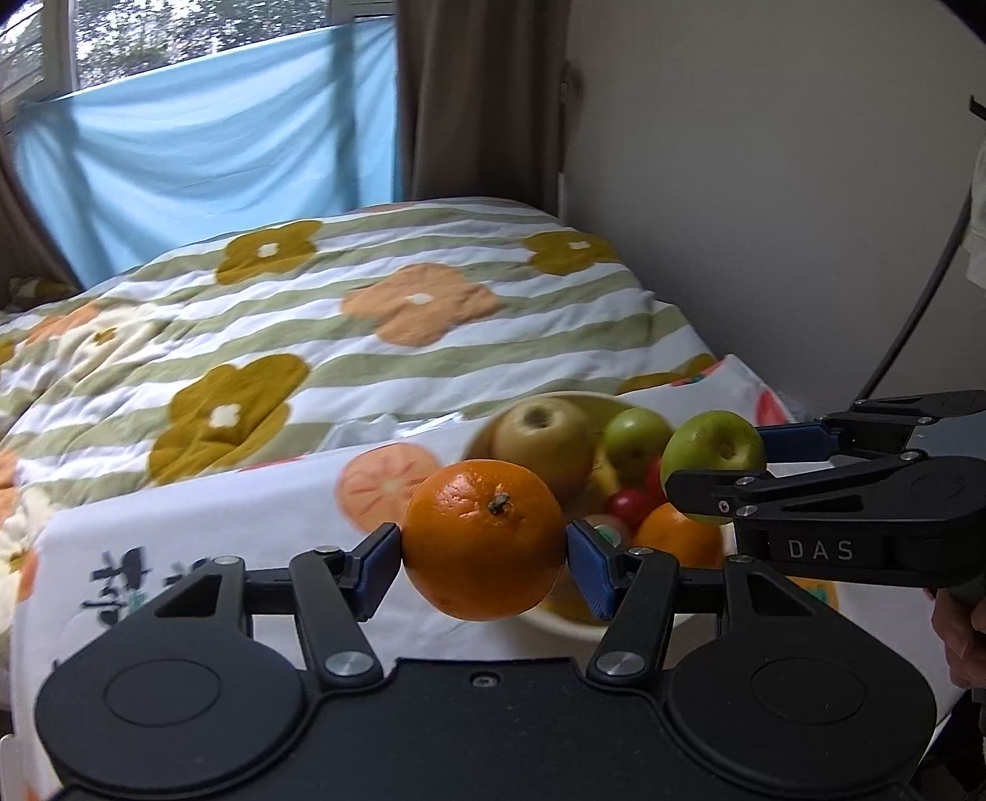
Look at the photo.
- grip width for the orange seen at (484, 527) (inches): 2.1
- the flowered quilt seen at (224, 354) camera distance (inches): 28.3
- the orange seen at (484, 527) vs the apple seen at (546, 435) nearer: orange
